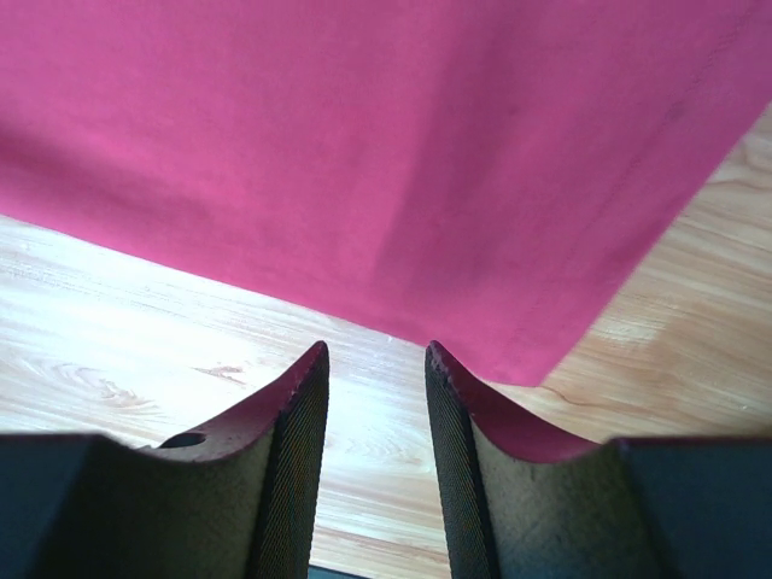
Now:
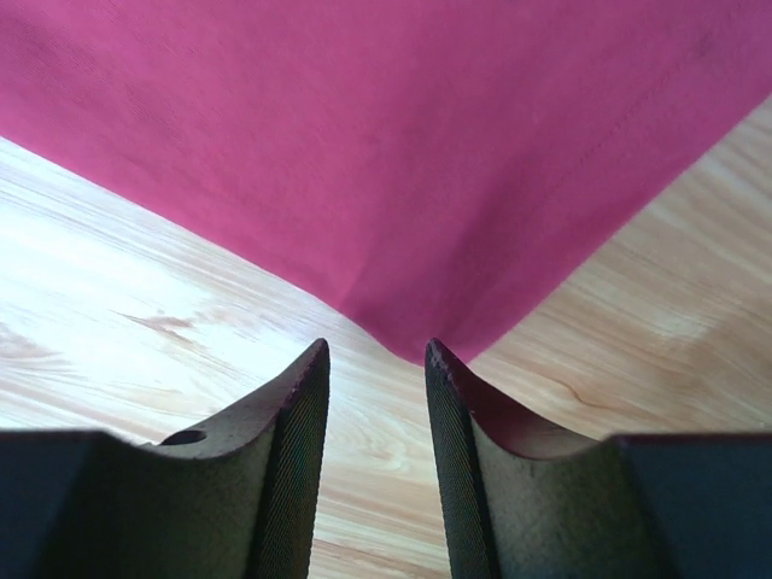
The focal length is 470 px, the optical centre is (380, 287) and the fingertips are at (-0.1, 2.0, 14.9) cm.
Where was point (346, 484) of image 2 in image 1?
[390, 488]
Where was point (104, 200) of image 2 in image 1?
[169, 290]
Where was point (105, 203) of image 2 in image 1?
[172, 291]
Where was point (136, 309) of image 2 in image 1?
[202, 363]
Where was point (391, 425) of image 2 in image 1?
[414, 435]
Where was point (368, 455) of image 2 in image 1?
[401, 462]
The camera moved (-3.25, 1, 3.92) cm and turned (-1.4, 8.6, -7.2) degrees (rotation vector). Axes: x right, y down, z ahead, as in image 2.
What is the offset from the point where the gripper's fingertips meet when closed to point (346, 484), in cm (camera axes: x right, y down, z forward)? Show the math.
Match in image 1: (390, 488)
Lens distortion: small
Corrected for the turn = (390, 488) rotated by (1.4, -8.6, 7.2) degrees = (295, 472)
Parallax in x = 295 - 346 = -51 px
Pixels from centre = 295 - 380 = -85 px
Depth = (focal length · move right - pixels from centre · move ahead) / parallax = (470 · (-3.25) - (-85) · 3.92) / (-51) = (-1527.5 - (-333.2)) / (-51) = -1194.3 / (-51) = 23.4 cm
Right of the camera = (x - centre x) · depth / focal length = (346 - 380) · 23.4 / 470 = -1.7 cm
Down from the camera = (y - centre y) · depth / focal length = (484 - 287) · 23.4 / 470 = 9.8 cm
Offset = (right, down, depth) - fingertips = (-1.7, 9.8, 23.4) - (-0.1, 2.0, 14.9) = (-1.6, 7.8, 8.5) cm
Would closing now pinch that exact spot? no
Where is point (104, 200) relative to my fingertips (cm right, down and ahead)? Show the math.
Match in image 1: (169, 290)
Lens distortion: small
Corrected for the turn = (169, 290) rotated by (1.4, -8.6, 7.2) degrees = (80, 245)
Parallax in y = 245 - 200 = 45 px
Pixels from centre = 245 - 287 = -42 px
Depth = (focal length · move down - pixels from centre · move ahead) / parallax = (470 · 1 - (-42) · 3.92) / 45 = (470 - (-164.64)) / 45 = 634.64 / 45 = 14.1 cm
Right of the camera = (x - centre x) · depth / focal length = (104 - 380) · 14.1 / 470 = -8.3 cm
Down from the camera = (y - centre y) · depth / focal length = (200 - 287) · 14.1 / 470 = -2.6 cm
Offset = (right, down, depth) - fingertips = (-8.3, -2.6, 14.1) - (-0.1, 2.0, 14.9) = (-8.2, -4.6, -0.8) cm
Would closing now pinch that exact spot? no
